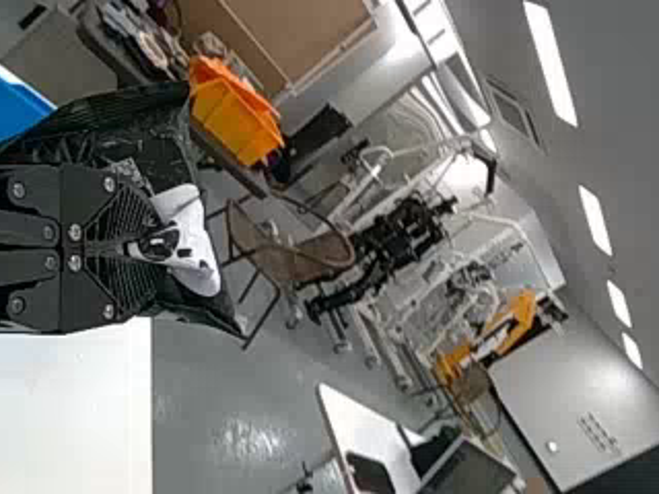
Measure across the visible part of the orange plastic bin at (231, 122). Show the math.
Actual size ~ 35.5 cm
Edges: (190, 76), (274, 149)
Size in pixels = sqrt((274 - 190)**2 + (149 - 76)**2) = 111 px
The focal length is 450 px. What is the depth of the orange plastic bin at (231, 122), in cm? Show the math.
Distance = focal length * actual size / size in pixels = 450 * 35.5 / 111 = 143.9 cm
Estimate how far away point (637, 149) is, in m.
3.361
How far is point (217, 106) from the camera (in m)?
1.421
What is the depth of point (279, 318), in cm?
301.3
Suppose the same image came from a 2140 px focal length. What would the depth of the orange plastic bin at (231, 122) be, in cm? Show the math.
Distance = focal length * actual size / size in pixels = 2140 * 35.5 / 111 = 684.4 cm
